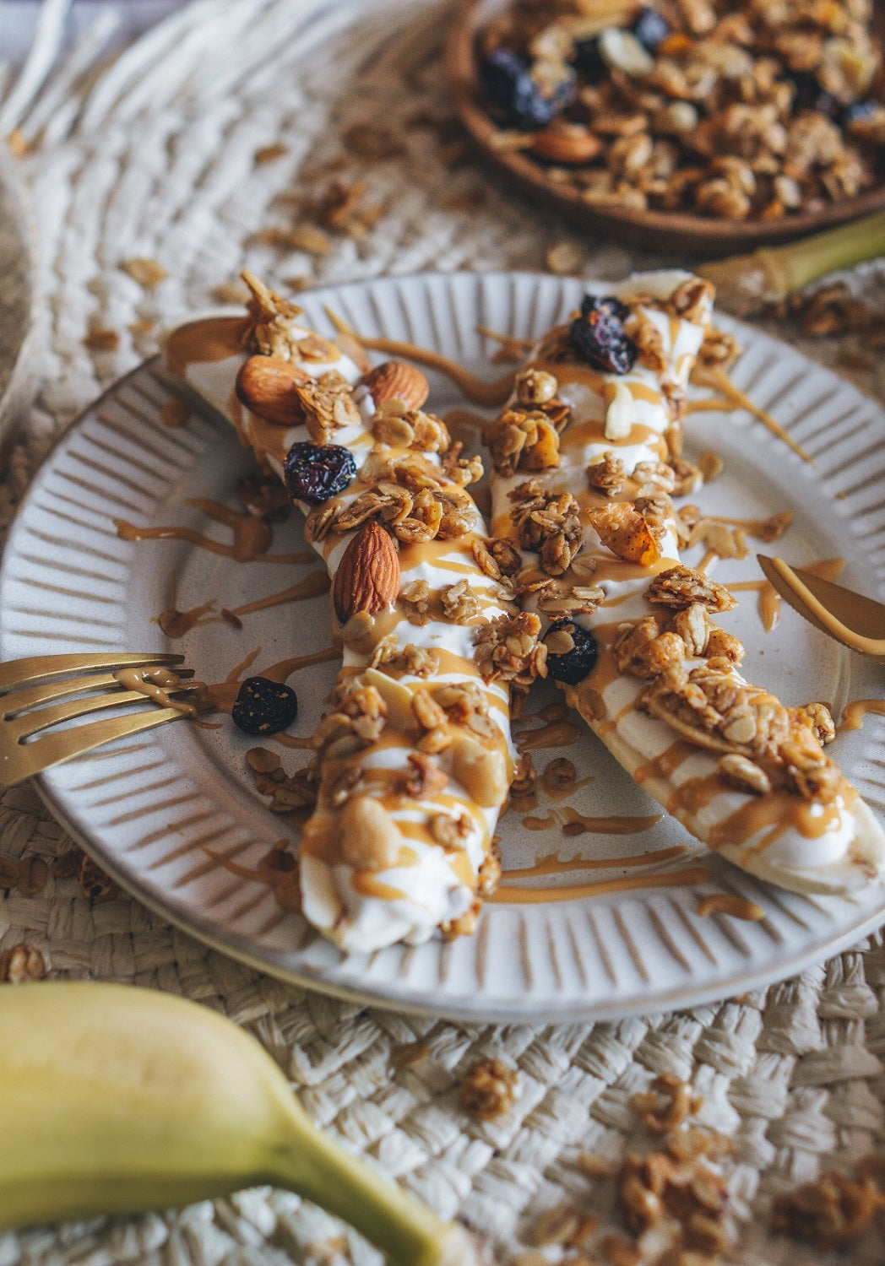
How far should the jaws open to grab the whole almond at x=366, y=574?

0.014 m

Roughly how long would you say the whole almond at x=366, y=574 is?
1) 0.005 m 2) 0.048 m 3) 0.022 m 4) 0.011 m

3

Not the length, the width: how wide is the halved banana with toppings at x=382, y=619?
1) 0.110 m 2) 0.065 m 3) 0.038 m 4) 0.188 m

3

